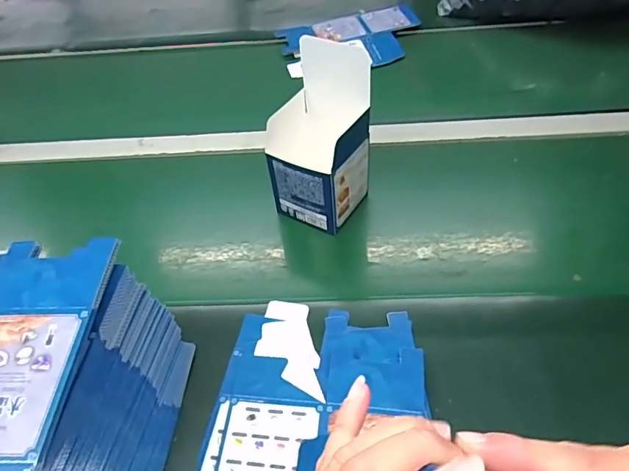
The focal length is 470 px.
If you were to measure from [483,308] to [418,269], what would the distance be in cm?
7.6

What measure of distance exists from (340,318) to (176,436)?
17.6cm

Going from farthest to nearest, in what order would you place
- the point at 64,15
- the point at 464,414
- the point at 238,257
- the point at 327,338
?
the point at 64,15 > the point at 238,257 > the point at 327,338 > the point at 464,414

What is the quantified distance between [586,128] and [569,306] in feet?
1.081

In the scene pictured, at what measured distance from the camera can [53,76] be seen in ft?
2.530

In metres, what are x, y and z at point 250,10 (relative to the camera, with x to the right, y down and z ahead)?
(-0.120, -0.422, 0.881)

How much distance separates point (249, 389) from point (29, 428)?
17.6cm

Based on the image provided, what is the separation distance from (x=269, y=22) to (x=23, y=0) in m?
0.537

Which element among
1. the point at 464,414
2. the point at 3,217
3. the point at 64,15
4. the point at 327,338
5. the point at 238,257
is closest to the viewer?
the point at 464,414

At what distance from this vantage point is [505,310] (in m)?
0.440

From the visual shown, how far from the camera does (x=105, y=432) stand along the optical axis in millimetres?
329

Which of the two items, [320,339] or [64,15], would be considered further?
[64,15]

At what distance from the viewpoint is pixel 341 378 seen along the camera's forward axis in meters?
0.396

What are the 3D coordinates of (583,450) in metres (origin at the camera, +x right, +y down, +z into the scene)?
(0.102, 0.082, 0.179)

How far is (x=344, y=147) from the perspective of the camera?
45.6 centimetres

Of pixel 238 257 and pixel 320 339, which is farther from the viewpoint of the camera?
pixel 238 257

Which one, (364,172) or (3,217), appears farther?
(3,217)

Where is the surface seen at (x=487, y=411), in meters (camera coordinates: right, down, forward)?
(0.145, 0.148, 0.395)

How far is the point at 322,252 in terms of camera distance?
1.827 feet

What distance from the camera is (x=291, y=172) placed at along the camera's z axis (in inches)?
19.39

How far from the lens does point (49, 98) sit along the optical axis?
76.2 centimetres

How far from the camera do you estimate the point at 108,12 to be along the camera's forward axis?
0.912 meters

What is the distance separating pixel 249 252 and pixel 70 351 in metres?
0.257
